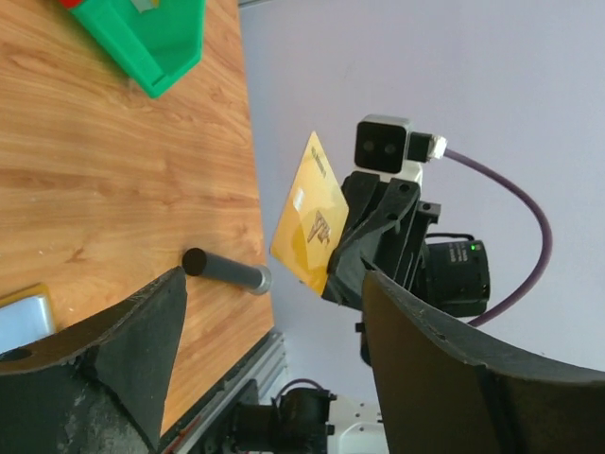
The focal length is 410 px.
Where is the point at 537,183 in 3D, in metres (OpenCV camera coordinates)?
(0.425, -0.078, 0.765)

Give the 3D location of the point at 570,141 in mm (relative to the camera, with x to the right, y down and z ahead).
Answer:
(474, -152, 750)

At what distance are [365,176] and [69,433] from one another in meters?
0.279

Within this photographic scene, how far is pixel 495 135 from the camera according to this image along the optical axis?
0.775 m

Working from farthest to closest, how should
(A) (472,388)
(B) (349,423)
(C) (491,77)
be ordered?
(C) (491,77), (B) (349,423), (A) (472,388)

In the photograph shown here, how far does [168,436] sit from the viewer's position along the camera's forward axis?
0.436 meters

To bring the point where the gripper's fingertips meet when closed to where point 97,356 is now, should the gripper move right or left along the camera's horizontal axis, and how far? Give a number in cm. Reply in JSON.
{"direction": "left", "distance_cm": 2.7}

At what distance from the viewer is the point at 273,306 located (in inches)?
34.97

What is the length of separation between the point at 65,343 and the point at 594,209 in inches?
34.47

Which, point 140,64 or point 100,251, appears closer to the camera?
point 100,251

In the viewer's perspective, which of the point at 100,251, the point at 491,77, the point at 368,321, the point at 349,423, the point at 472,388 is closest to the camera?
the point at 472,388

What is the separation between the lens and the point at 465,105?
2.565ft

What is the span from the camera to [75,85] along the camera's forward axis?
0.350 metres

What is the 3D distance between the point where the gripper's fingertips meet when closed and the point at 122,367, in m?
0.071

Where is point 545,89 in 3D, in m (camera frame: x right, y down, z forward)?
(0.433, -0.246, 0.753)

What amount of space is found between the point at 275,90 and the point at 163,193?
0.462 meters

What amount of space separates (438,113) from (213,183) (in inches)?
17.94

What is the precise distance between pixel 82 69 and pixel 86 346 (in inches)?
14.44

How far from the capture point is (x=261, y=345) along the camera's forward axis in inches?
30.20

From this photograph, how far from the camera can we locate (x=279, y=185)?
0.860 metres

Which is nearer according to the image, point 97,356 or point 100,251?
point 97,356

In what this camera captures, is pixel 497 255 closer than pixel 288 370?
Yes

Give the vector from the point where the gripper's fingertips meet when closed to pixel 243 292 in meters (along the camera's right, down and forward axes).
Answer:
(-0.090, 0.092, 0.539)

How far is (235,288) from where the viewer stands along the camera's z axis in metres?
0.658

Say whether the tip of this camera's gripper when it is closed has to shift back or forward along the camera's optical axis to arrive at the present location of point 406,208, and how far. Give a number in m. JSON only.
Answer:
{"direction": "forward", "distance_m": 0.145}

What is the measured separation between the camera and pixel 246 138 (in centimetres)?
78.2

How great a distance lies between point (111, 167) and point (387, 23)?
25.17 inches
